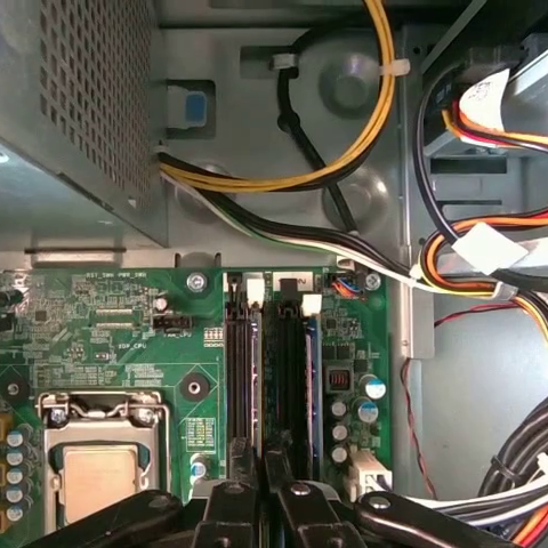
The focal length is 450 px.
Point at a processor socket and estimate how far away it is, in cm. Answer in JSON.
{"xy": [99, 462], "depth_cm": 18.0}
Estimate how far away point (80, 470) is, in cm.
18.0
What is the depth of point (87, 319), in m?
0.187
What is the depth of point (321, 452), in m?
0.164
